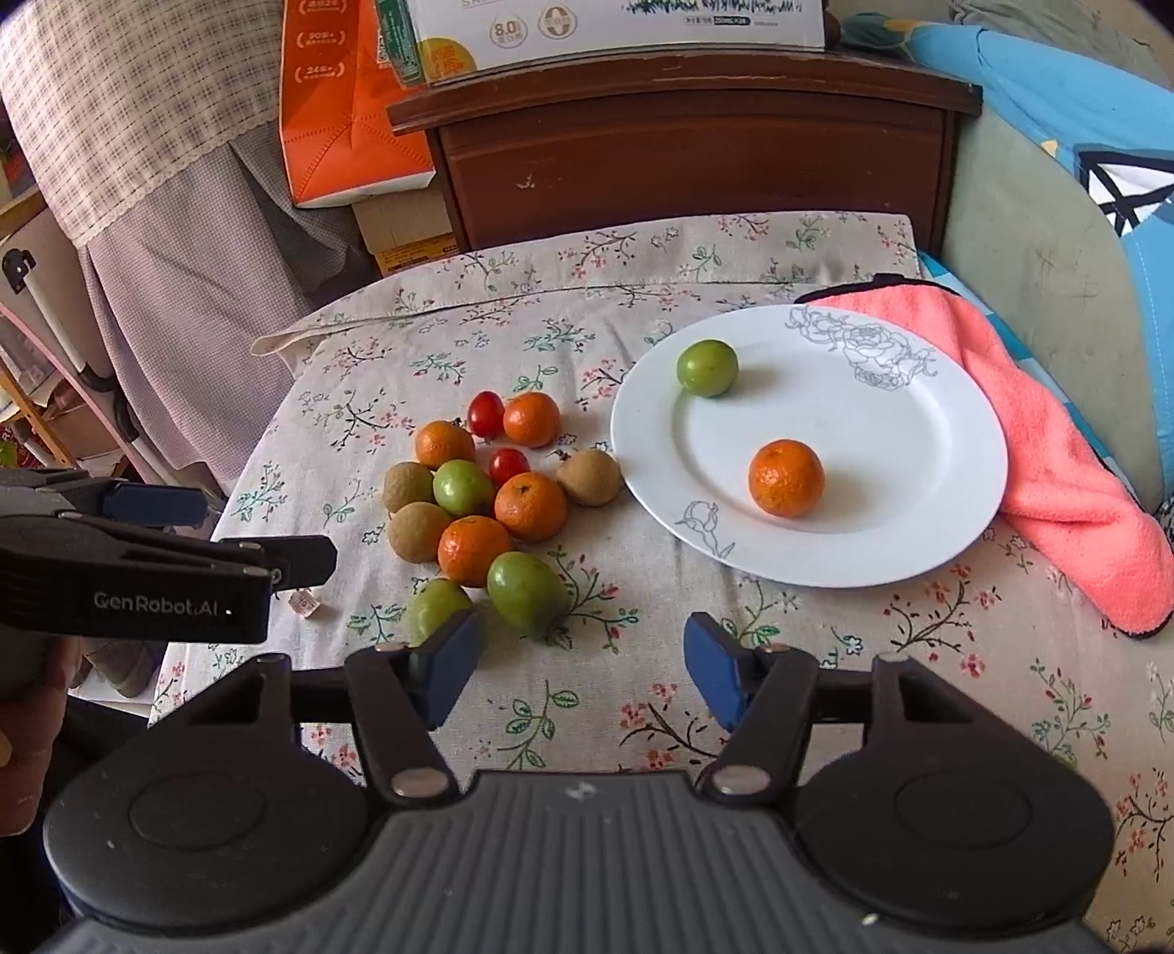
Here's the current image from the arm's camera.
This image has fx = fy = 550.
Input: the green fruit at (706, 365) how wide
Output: 3.3 cm.
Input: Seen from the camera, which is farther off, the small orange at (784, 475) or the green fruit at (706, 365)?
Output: The green fruit.
